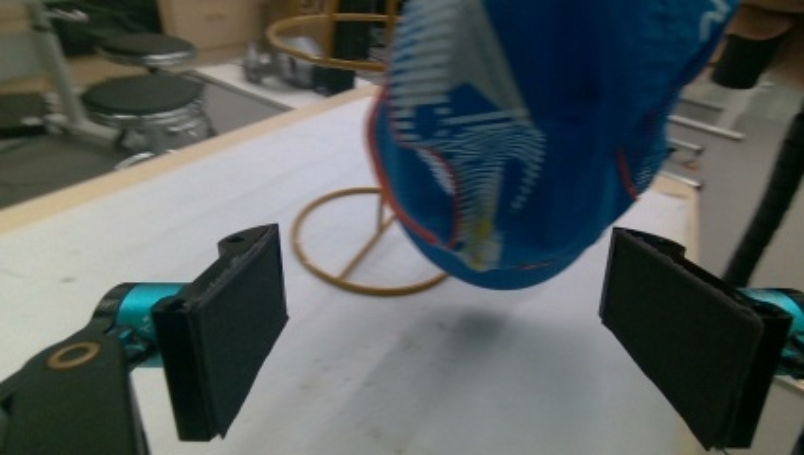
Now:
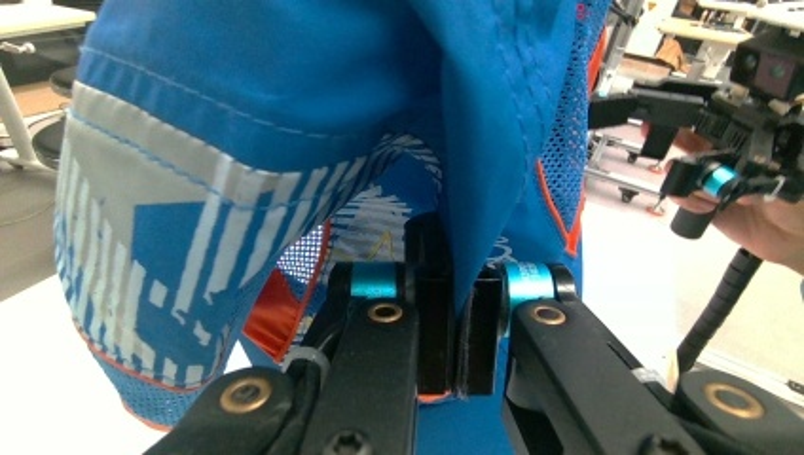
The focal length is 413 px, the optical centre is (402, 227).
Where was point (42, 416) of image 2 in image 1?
[76, 276]
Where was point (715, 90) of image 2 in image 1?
out of view
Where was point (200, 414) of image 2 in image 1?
on the gripper
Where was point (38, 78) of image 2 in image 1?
[87, 51]
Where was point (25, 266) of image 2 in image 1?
hidden
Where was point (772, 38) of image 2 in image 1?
out of view
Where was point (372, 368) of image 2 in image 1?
on the gripper
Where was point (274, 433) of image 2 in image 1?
on the gripper
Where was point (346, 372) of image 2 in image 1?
on the gripper
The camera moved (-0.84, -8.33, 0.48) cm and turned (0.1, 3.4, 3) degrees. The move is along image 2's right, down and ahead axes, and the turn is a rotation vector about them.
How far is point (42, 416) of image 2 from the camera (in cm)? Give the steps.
Same point in image 1: (76, 276)
Lens distortion: small
With the camera's turn undone = (76, 276) rotated by (-0.1, -3.4, -3) degrees = (37, 298)
Disparity in y = 298 - 416 = -118 px
Pixels from centre = 298 - 227 = 71 px
Depth = (focal length * move down - pixels from centre * move ahead) / disparity = (413 * (-8.33) - 71 * 0.48) / (-118) = (-3440.29 - 34.08) / (-118) = -3474.37 / (-118) = 29.4 cm
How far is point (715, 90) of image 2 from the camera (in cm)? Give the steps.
Same point in image 1: out of view, so can't triangulate
Depth ~ 28.3 cm
